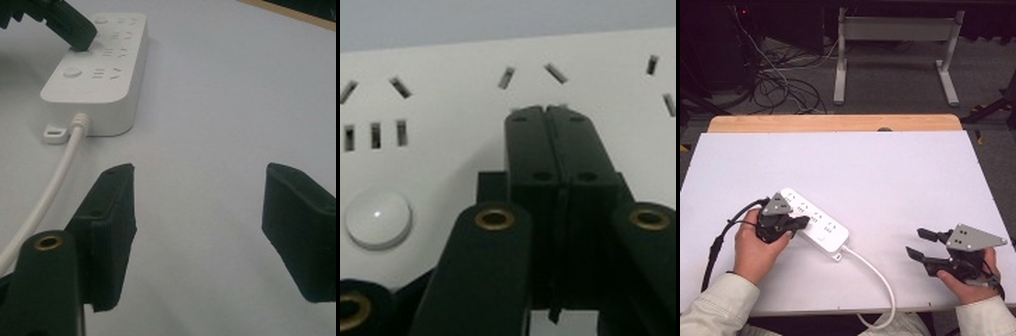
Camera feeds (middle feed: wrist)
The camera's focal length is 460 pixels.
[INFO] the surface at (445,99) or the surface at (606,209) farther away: the surface at (445,99)
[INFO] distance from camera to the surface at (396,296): 7.0cm
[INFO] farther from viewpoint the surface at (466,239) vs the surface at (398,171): the surface at (398,171)
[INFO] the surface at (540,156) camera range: 8.9cm
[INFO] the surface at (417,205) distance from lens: 10.8cm
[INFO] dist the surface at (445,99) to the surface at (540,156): 4.3cm
